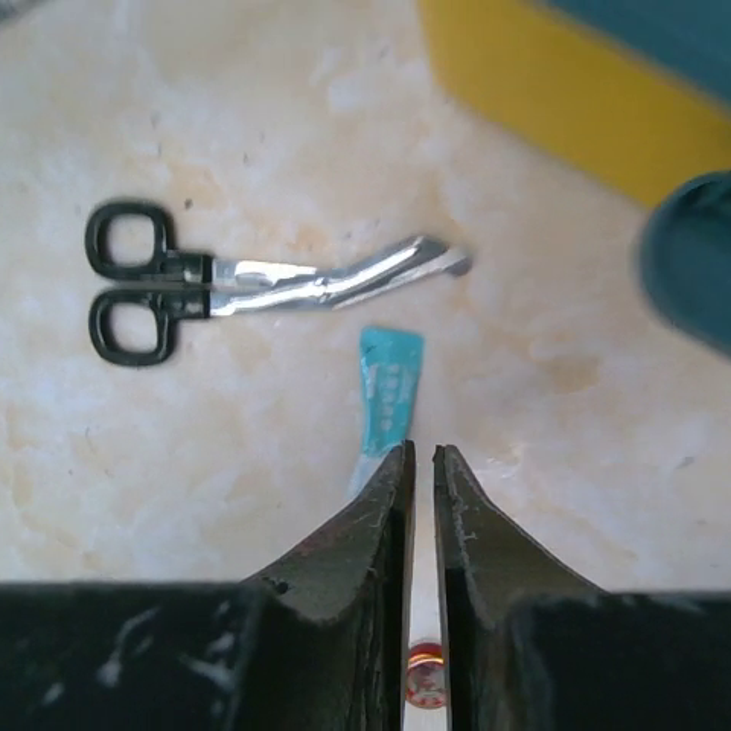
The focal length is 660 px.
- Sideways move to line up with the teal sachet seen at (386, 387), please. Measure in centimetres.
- Left: 1.7 centimetres
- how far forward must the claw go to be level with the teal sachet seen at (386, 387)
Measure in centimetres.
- 7.9 centimetres
